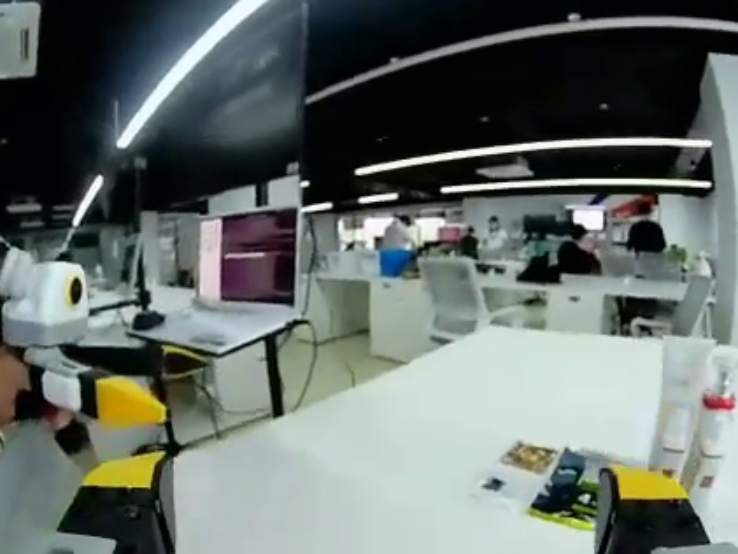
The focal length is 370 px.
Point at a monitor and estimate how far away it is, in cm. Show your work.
Location: (246, 251)
Endpoints: (247, 301), (249, 213)
Span in the image = sqrt((249 - 247)^2 + (301 - 213)^2) = 88 px
True span ≈ 20.4 cm
Distance from the camera = focal length * true span / span in the image = 370 * 20.4 / 88 = 85.8 cm
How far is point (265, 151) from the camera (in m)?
0.648
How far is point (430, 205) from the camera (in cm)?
582.3
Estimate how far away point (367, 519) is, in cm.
33.5
